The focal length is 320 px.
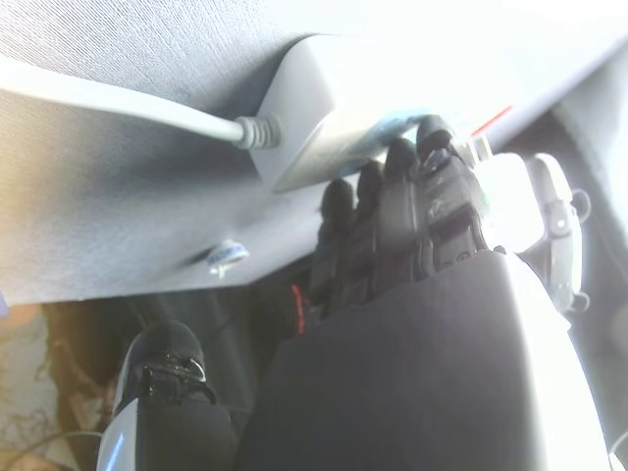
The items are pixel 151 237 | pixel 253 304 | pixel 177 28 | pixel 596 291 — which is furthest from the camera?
pixel 253 304

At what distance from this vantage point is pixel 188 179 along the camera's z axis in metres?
0.172

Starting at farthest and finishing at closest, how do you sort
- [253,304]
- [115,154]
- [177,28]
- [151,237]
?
[253,304] → [151,237] → [115,154] → [177,28]

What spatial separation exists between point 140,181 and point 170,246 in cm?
11.7

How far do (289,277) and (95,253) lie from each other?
586 millimetres

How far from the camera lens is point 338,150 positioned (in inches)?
5.65

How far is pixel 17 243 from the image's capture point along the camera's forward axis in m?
0.150

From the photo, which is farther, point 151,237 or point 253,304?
point 253,304

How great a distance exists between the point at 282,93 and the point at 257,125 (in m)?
0.015

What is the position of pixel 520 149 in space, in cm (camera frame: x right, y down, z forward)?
(35.2, -19.3, 61.4)

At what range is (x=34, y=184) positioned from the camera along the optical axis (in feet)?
0.393

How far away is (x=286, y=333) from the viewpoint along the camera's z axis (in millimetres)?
783

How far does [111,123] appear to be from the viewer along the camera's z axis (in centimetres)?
11.1

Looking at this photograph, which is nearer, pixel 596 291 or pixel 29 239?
pixel 29 239

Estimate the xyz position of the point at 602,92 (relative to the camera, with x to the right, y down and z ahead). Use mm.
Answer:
(360, -213, 427)

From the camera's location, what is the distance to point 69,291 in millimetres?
242

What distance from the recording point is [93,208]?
0.509 feet

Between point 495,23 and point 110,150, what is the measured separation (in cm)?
19.7

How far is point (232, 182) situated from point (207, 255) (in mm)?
167

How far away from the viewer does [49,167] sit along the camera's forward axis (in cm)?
11.6

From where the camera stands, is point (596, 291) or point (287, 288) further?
point (287, 288)

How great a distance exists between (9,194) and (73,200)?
0.079 ft

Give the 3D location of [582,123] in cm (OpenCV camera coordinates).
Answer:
(37.7, -19.5, 48.7)
